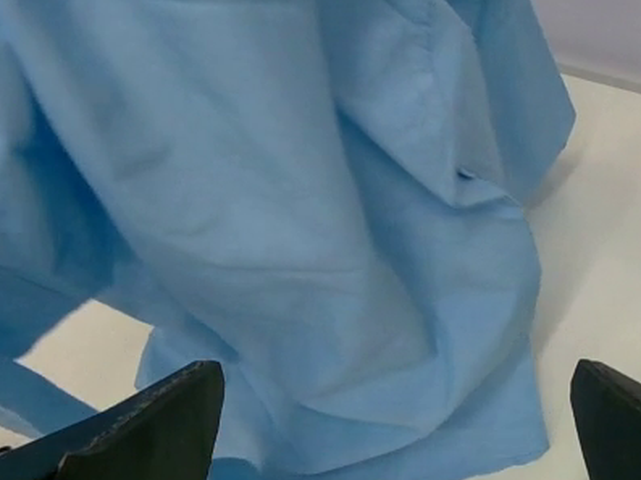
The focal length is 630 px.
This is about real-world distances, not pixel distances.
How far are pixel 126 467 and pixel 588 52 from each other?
2.466ft

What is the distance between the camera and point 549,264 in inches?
23.31

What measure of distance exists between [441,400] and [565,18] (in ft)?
1.62

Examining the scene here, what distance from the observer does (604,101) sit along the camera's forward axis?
2.257 feet

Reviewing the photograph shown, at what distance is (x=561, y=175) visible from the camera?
0.65 meters

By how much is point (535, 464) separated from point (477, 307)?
0.558 feet

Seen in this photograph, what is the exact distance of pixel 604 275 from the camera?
56.5 cm

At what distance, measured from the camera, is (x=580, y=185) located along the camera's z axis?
633 millimetres

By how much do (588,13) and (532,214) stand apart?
23.9 cm

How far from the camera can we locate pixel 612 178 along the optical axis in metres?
0.62

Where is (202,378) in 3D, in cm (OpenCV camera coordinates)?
(-2.5, 3.1, 14.1)

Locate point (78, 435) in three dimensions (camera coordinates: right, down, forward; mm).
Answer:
(-37, 30, 101)

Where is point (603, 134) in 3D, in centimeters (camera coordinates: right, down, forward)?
(30.5, -11.4, 66.0)

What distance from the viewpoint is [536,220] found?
2.054 feet

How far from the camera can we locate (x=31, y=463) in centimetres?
9.0

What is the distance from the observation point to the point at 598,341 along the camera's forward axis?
1.739ft

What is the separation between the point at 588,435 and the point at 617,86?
26.46 inches
